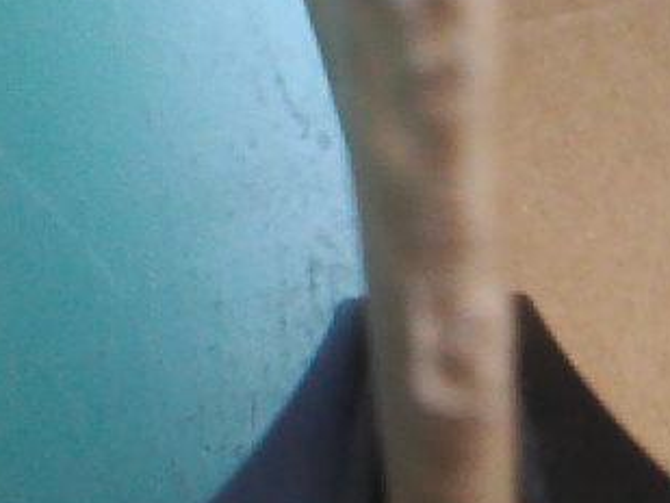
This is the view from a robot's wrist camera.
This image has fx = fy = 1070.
For the log: distance between the point at 512,436 and the point at 72,63 in centimeters? Format: JSON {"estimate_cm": 33.6}
For the log: distance between the point at 178,410 and the point at 202,94 in centimeters? Format: JSON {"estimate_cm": 11.1}
For the log: distance between the point at 259,122 and the point at 146,98 in centimeters? Format: JSON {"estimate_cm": 4.2}
How far away from the viewer does the point at 259,122 sit in centimeters? Format: JSON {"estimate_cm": 38.6}
